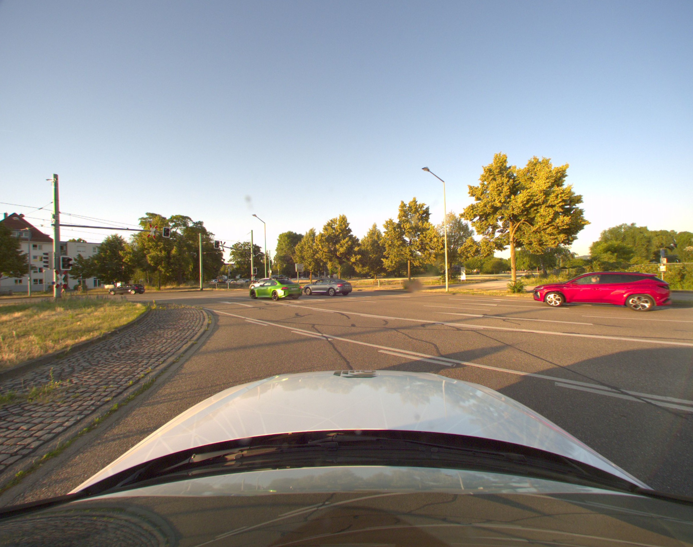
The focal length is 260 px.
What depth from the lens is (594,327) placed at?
288 inches

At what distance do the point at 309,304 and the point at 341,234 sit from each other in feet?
64.6

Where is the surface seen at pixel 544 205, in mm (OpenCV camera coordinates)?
(11840, -4030, 15927)

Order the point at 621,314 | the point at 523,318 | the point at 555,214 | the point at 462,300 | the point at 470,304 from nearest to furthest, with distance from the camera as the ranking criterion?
the point at 523,318 < the point at 621,314 < the point at 470,304 < the point at 462,300 < the point at 555,214

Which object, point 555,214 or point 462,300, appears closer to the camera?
point 462,300

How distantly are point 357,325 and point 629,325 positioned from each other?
8.01 metres

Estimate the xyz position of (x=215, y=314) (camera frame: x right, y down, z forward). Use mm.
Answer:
(-5797, 1782, 11042)

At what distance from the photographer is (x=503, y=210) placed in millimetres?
17903

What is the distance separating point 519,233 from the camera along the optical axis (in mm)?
18416

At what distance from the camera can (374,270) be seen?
38238 mm

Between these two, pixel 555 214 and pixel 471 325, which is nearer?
pixel 471 325

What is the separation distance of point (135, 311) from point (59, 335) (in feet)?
16.6

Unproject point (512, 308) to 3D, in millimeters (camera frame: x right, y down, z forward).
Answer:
(7347, 1620, 11814)

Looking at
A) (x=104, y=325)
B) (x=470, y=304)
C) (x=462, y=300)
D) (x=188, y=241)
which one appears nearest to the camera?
(x=104, y=325)

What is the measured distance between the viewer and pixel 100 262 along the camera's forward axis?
4424 centimetres

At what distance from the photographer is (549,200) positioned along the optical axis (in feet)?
52.2

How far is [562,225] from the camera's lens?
16163mm

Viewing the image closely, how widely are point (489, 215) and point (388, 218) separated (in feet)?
28.3

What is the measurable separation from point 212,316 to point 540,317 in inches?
480

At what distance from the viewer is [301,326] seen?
7936 mm

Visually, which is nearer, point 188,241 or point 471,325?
point 471,325

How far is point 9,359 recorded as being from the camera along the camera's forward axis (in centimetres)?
437

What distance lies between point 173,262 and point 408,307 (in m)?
40.4
